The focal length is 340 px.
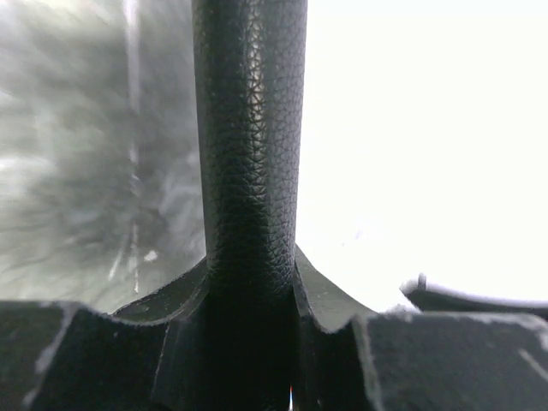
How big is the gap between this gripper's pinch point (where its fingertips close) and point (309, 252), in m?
0.164

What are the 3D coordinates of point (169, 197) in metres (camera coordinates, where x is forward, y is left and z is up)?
(0.177, 0.054, 0.005)

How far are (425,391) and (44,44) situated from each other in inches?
5.90

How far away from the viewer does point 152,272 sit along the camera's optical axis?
0.602 feet

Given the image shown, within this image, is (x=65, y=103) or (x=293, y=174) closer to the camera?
(x=293, y=174)

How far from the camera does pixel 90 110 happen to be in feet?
0.445

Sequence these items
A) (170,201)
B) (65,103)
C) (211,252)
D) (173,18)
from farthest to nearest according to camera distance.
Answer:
1. (170,201)
2. (173,18)
3. (65,103)
4. (211,252)

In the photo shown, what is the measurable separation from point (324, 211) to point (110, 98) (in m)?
0.209

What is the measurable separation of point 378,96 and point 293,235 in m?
0.263

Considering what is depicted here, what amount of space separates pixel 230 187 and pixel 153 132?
0.090 m

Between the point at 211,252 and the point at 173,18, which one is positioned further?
the point at 173,18

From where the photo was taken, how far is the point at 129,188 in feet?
0.521

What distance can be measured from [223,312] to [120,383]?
5.2 cm

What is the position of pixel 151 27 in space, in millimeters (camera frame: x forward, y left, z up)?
(144, 52, 78)

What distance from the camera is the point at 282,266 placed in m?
0.099

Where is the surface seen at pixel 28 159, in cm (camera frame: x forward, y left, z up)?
(12.5, 9.2, 1.8)

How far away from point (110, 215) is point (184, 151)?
0.048 meters

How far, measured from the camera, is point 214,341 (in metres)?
0.097

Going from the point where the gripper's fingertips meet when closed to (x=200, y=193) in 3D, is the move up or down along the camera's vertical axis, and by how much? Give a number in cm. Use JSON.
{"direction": "up", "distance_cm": 2.6}

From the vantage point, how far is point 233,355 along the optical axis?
102 mm

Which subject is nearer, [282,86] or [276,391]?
[282,86]

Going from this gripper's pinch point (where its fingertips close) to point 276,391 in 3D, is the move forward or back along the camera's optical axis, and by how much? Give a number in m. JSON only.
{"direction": "back", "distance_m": 0.042}

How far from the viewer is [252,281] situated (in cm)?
9.5

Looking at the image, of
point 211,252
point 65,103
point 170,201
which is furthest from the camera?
point 170,201

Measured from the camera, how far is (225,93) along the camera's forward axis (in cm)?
8.0

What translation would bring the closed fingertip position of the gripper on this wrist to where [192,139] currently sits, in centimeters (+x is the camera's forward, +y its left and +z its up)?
(2.7, 3.7, 5.4)

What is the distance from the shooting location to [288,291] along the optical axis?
4.01 inches
